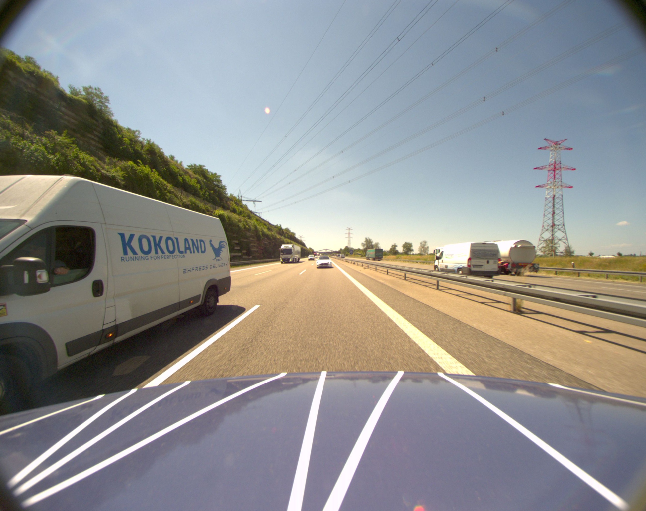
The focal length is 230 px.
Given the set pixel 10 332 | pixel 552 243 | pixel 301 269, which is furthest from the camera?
pixel 301 269

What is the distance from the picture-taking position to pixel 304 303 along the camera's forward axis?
7.88m

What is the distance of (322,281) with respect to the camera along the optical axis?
1416 centimetres

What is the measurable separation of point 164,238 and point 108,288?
1459 mm

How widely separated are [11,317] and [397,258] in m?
73.3

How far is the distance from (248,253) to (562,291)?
46.8 meters

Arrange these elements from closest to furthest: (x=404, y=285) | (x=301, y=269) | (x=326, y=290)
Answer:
(x=326, y=290) → (x=404, y=285) → (x=301, y=269)

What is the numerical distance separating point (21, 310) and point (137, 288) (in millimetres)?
1386

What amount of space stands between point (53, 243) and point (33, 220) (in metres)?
0.62

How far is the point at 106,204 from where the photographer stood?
336cm

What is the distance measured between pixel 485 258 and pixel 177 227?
575 inches

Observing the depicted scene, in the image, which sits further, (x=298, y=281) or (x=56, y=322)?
(x=298, y=281)

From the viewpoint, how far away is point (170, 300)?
4.42 metres

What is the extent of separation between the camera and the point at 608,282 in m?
16.6

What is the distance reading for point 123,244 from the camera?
3.48 meters

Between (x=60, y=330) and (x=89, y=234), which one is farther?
(x=89, y=234)

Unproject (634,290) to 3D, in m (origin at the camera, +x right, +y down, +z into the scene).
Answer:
(17.04, 1.76, 12.44)

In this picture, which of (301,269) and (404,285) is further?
(301,269)

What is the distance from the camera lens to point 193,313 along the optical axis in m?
5.28

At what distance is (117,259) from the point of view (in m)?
3.33

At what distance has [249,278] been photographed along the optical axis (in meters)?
17.2

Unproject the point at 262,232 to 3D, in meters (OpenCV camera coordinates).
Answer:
(-17.12, -7.04, 63.06)

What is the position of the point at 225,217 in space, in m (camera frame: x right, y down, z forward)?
(-16.78, -6.78, 38.44)
